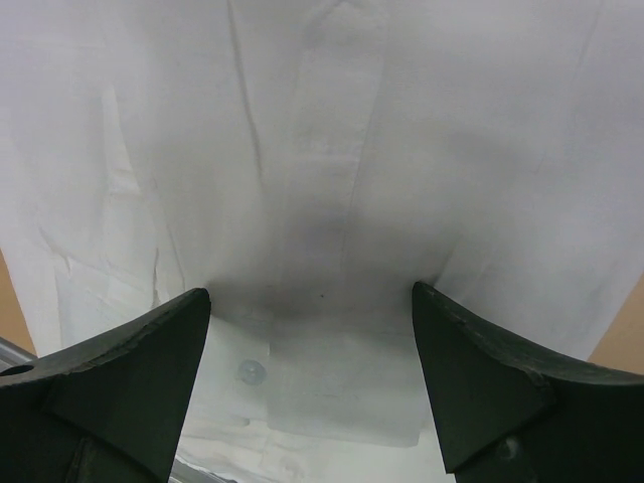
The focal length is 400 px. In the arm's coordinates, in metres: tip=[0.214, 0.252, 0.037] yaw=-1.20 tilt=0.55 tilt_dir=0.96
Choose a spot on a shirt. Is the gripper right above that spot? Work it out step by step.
Shirt: at (332, 151)
Where the gripper would land: (311, 294)
Error right in the image ≈ 0.009 m
Error up in the image ≈ 0.054 m
Image right, in the arm's axes = (cos(yaw), sin(yaw)) = (cos(-1.20), sin(-1.20)) = (0.362, -0.932)
Image up, in the arm's axes = (-sin(yaw), cos(yaw)) = (0.932, 0.362)
Move = error right · image right + error up · image up = 0.009 · (0.362, -0.932) + 0.054 · (0.932, 0.362) = (0.054, 0.011) m
Target = tip + move = (0.214, 0.252) + (0.054, 0.011) = (0.268, 0.263) m
Length of the move = √(0.054² + 0.011²) = 0.055 m
Lined up (within 0.02 m)? 0.055 ≥ 0.02, so no
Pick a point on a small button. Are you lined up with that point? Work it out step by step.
Small button: at (250, 371)
Where the gripper would land: (311, 294)
Error right in the image ≈ -0.029 m
Error up in the image ≈ -0.044 m
Image right, in the arm's axes = (cos(yaw), sin(yaw)) = (cos(-1.20), sin(-1.20)) = (0.362, -0.932)
Image up, in the arm's axes = (-sin(yaw), cos(yaw)) = (0.932, 0.362)
Move = error right · image right + error up · image up = -0.029 · (0.362, -0.932) + (-0.044) · (0.932, 0.362) = (-0.052, 0.011) m
Target = tip + move = (0.214, 0.252) + (-0.052, 0.011) = (0.162, 0.263) m
Length of the move = √((-0.052)² + 0.011²) = 0.053 m
Lined up (within 0.02 m)? 0.053 ≥ 0.02, so no
